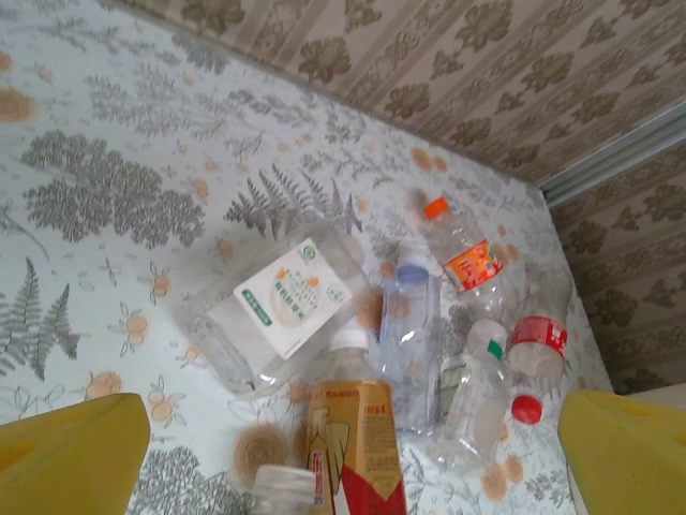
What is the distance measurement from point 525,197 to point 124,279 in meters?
0.669

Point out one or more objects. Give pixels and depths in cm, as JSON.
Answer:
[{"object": "flattened white-labelled bottle", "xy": [288, 311], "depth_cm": 30.3}]

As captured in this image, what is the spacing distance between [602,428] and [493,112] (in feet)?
2.092

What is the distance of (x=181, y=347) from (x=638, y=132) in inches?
31.70

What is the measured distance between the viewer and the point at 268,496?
0.253 meters

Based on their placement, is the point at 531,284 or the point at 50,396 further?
the point at 531,284

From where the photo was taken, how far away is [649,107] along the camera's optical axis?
0.672 meters

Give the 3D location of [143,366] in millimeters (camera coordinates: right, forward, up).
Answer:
(-137, 280, -73)

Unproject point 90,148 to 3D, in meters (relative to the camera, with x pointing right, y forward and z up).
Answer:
(-0.197, 0.318, 0.084)

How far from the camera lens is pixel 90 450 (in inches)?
2.94

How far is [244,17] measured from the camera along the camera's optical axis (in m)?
0.449

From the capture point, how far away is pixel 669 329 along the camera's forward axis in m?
0.670

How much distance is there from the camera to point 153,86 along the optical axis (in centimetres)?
37.5

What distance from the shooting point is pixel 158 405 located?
27.6cm

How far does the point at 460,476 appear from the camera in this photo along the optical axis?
40.2 centimetres

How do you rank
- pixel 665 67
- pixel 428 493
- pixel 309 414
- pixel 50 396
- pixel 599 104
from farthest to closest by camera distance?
pixel 599 104 > pixel 665 67 > pixel 428 493 > pixel 309 414 > pixel 50 396

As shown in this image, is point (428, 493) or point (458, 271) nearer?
point (428, 493)

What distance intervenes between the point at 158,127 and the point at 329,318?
8.79 inches
